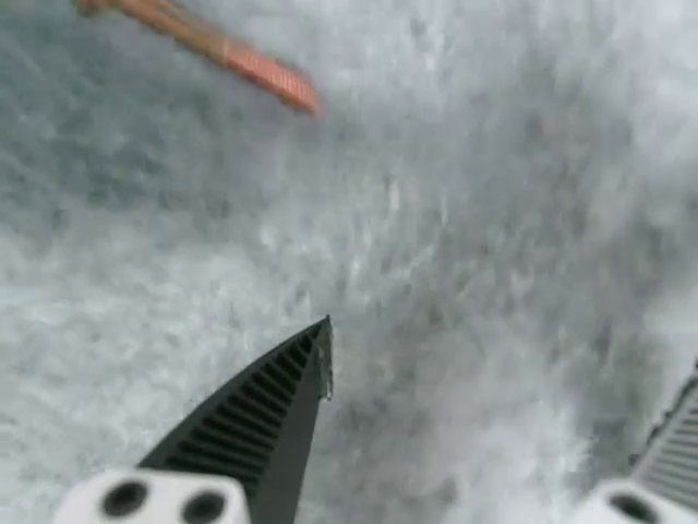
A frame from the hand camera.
1. Which of the copper-coloured bolt at <223, 52> and the spot at pixel <166, 480> is at the front, depth-wise?
1: the spot at pixel <166, 480> 2: the copper-coloured bolt at <223, 52>
1
2. In this picture, how far from the camera is the spot at pixel <96, 389>?
1: 325 mm 2: 149 mm
2
3. What's nearer the camera in this picture, the spot at pixel <605, 231> or the spot at pixel <269, 75>?
1: the spot at pixel <605, 231> 2: the spot at pixel <269, 75>
2
4. what depth is the spot at pixel <347, 468> at
1: 173 mm 2: 350 mm
1
5. In terms of depth, which comes first from the camera: the spot at pixel <593, 404> or the spot at pixel <360, 149>?
1: the spot at pixel <593, 404> 2: the spot at pixel <360, 149>
2
6. Could you tell me how far apart the copper-coloured bolt at <223, 52> and the spot at pixel <593, 404> really are?
1: 187 mm 2: 127 mm
1
